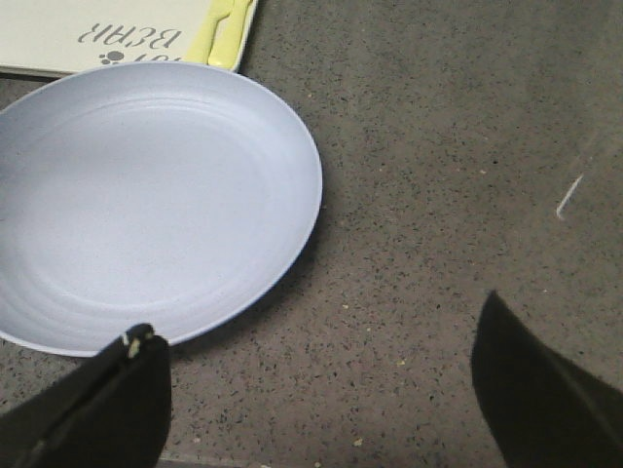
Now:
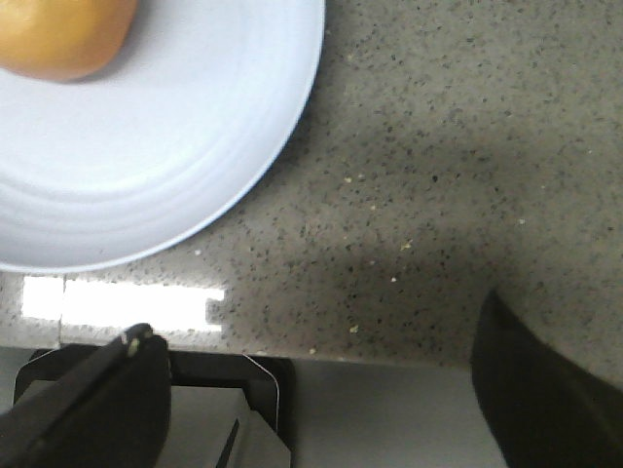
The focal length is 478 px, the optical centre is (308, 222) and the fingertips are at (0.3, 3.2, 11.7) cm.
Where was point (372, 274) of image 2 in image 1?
[372, 389]
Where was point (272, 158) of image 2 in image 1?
[279, 275]
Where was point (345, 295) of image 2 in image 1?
[348, 409]
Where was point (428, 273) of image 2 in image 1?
[425, 389]
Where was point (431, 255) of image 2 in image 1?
[425, 373]
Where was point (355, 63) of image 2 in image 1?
[346, 226]
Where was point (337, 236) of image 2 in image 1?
[338, 353]
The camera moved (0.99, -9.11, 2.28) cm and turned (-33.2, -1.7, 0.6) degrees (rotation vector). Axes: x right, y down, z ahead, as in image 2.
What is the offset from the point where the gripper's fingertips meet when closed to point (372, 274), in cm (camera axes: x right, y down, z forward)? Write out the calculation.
Same point in image 1: (372, 389)
Lens distortion: small
Without the rotation = (372, 389) rotated by (33.2, 1.7, -0.6) degrees = (385, 103)
Parallax in y = 103 - 274 = -171 px
Pixels from centre = 103 - 222 = -119 px
Depth = (focal length * move down - pixels from centre * move ahead) / parallax = (478 * (-9.11) - (-119) * 2.28) / (-171) = (-4354.58 - (-271.32)) / (-171) = -4083.26 / (-171) = 23.9 cm
Right of the camera = (x - centre x) * depth / focal length = (372 - 308) * 23.9 / 478 = 3.2 cm
Down from the camera = (y - centre y) * depth / focal length = (274 - 222) * 23.9 / 478 = 2.6 cm
Offset = (right, down, depth) - fingertips = (3.2, 2.6, 23.9) - (0.3, 3.2, 11.7) = (2.9, -0.6, 12.2) cm
Between the fingers? no
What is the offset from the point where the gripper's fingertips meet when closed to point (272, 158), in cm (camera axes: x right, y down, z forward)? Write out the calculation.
Same point in image 1: (279, 275)
Lens distortion: small
Without the rotation = (279, 275) rotated by (33.2, 1.7, -0.6) degrees = (290, -20)
Parallax in y = -20 - 158 = -178 px
Pixels from centre = -20 - 222 = -242 px
Depth = (focal length * move down - pixels from centre * move ahead) / parallax = (478 * (-9.11) - (-242) * 2.28) / (-178) = (-4354.58 - (-551.76)) / (-178) = -3802.82 / (-178) = 21.4 cm
Right of the camera = (x - centre x) * depth / focal length = (272 - 308) * 21.4 / 478 = -1.6 cm
Down from the camera = (y - centre y) * depth / focal length = (158 - 222) * 21.4 / 478 = -2.9 cm
Offset = (right, down, depth) - fingertips = (-1.6, -2.9, 21.4) - (0.3, 3.2, 11.7) = (-1.9, -6.1, 9.7) cm
Between the fingers? no
